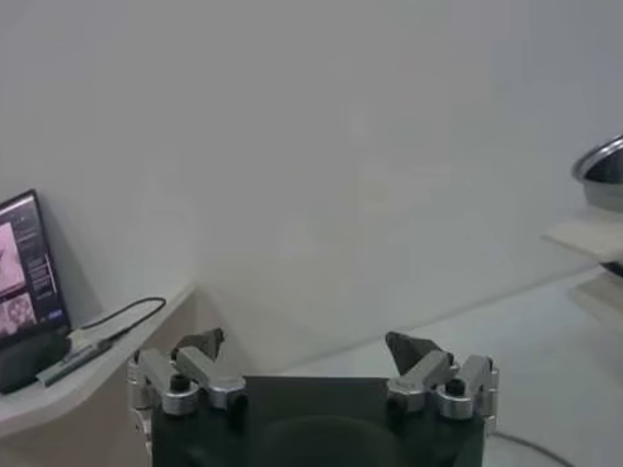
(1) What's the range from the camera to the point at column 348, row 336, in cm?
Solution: Roughly 70.5 cm from the viewpoint.
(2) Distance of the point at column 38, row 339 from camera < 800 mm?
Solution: Yep
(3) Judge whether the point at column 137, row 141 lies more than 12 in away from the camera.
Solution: Yep
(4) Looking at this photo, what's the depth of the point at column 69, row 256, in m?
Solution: 0.744 m or so.
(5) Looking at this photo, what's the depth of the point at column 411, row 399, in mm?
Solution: 154 mm from the camera.
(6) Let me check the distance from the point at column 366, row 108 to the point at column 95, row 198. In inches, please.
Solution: 19.2 in
